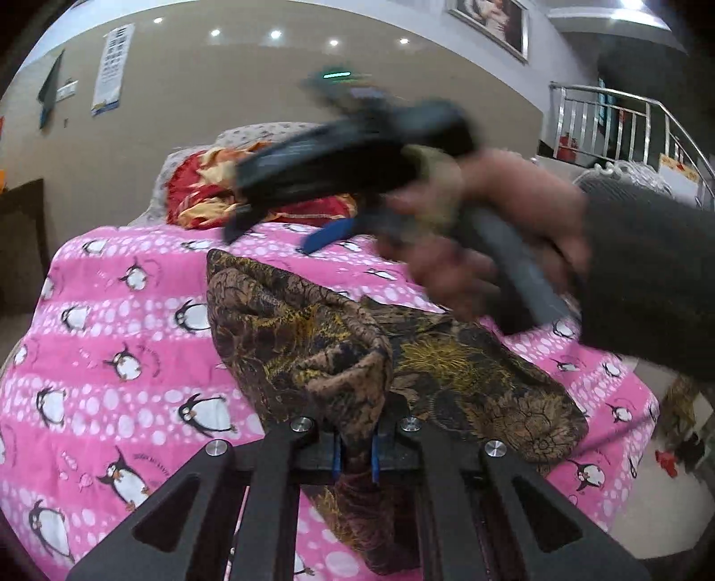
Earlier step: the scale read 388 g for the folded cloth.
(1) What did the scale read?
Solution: 388 g
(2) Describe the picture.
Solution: A gripper holds part of a dark patterned cloth over a pink penguin-print sheet, while a hand holding a dark device reaches in from the right.
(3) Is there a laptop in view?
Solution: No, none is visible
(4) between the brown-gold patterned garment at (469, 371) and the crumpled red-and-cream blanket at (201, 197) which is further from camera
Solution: crumpled red-and-cream blanket
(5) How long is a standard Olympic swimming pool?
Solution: 50 metres
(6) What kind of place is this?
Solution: Indoors, in a home-like room
